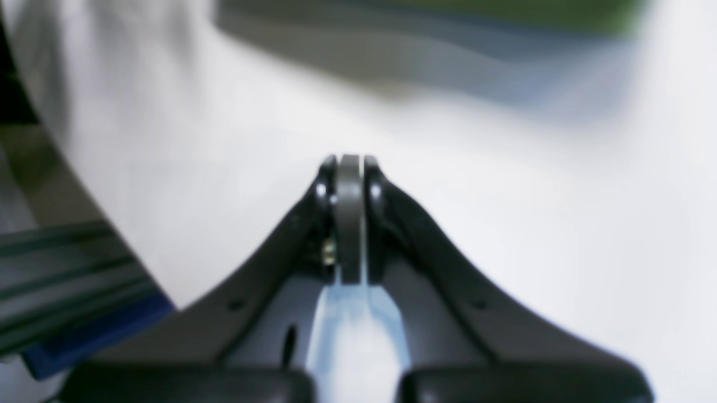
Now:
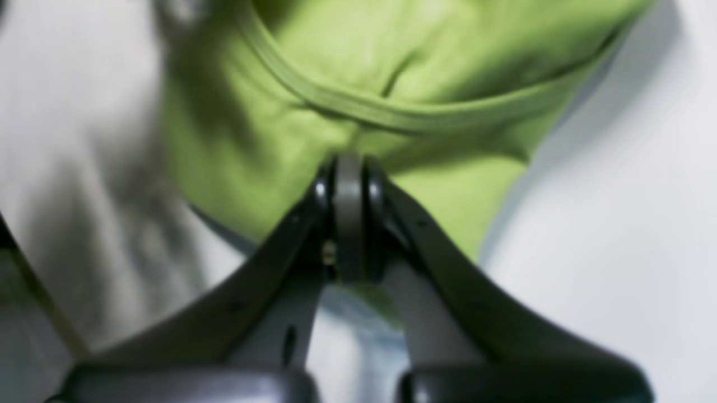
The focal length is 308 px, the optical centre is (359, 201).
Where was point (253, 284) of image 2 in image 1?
on the gripper
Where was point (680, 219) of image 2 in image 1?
out of view
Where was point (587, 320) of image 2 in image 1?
[715, 158]
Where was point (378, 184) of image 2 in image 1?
on the gripper
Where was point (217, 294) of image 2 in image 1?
on the gripper
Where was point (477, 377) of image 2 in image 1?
on the gripper
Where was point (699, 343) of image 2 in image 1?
out of view
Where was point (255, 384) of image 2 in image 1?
on the gripper
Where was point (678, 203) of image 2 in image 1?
out of view
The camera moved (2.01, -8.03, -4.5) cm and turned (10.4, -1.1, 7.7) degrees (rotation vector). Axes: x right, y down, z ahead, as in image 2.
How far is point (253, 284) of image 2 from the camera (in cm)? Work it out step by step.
Match in image 1: it moves with the camera, so can't triangulate
Estimated depth ≈ 6.3 cm
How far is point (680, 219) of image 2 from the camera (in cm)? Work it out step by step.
Match in image 1: out of view, so can't triangulate
Estimated depth ≈ 15.9 cm
